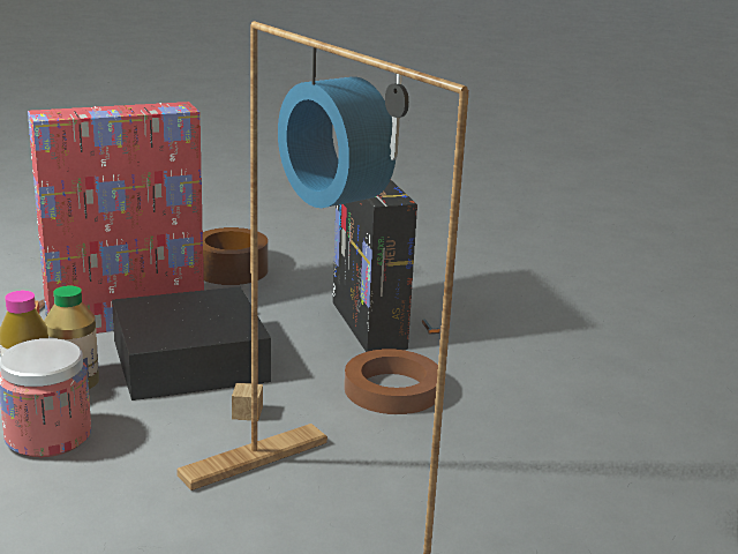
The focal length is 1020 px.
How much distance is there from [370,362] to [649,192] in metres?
0.94

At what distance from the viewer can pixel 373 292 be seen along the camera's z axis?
48.93 inches

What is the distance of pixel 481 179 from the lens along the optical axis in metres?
1.97

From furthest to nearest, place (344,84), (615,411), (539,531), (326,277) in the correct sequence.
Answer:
(326,277), (615,411), (539,531), (344,84)

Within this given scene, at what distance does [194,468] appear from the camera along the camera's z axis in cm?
100.8

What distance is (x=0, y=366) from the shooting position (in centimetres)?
101.2

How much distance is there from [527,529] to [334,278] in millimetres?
528

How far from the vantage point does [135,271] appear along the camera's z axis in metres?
1.28

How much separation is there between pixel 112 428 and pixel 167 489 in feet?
0.44

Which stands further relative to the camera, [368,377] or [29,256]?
[29,256]

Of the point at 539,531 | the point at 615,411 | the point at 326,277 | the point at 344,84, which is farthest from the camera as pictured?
the point at 326,277

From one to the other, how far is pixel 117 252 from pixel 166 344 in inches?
7.06

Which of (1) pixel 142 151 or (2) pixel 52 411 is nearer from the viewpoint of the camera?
(2) pixel 52 411

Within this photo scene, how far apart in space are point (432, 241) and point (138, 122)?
1.934 feet

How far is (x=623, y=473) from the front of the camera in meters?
1.05

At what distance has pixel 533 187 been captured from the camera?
6.356 ft

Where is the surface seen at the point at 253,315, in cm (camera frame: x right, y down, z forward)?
(-11.2, 3.7, 97.9)

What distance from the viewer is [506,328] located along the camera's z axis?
1.36 m

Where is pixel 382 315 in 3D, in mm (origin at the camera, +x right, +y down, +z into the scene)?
(16, 48, 1260)

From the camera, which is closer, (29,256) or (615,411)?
(615,411)

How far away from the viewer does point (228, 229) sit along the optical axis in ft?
5.00

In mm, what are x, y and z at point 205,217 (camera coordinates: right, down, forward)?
(-274, -100, 1707)

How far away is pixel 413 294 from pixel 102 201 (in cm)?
45.9
